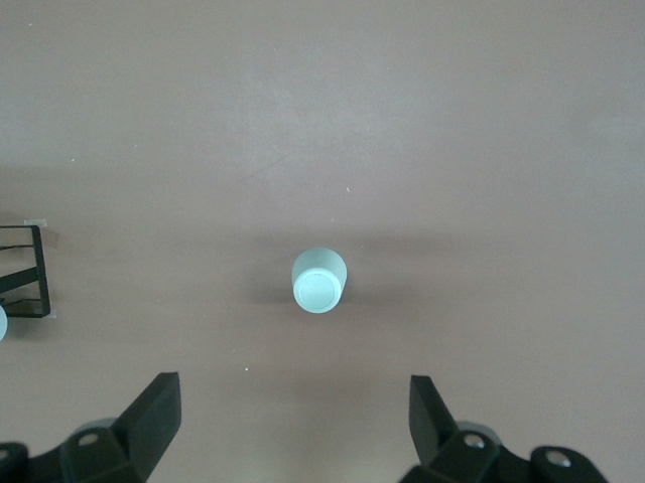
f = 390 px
The light blue cup at (x=318, y=274) sits 0.295 m from the gripper's fingertips.
